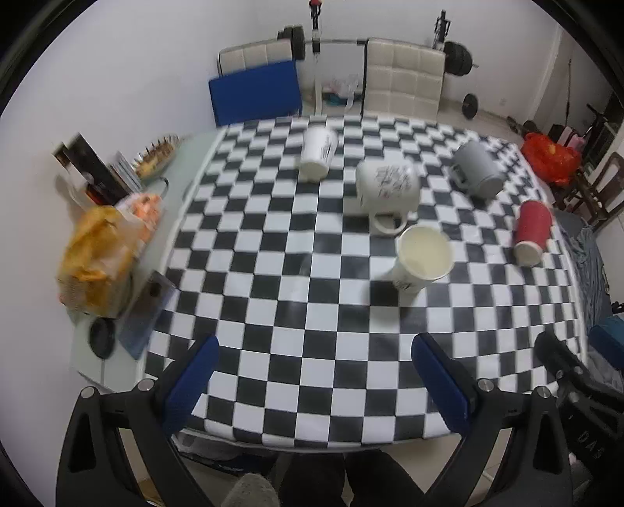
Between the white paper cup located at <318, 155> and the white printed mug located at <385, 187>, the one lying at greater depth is the white paper cup.
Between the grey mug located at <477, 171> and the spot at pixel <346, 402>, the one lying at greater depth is the grey mug located at <477, 171>.
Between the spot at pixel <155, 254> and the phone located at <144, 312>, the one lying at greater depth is the spot at pixel <155, 254>.
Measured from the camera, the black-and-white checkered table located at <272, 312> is thirty-four centimetres away.
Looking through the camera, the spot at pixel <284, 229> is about forty centimetres away.
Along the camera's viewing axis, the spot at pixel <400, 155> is forty-six centimetres out.
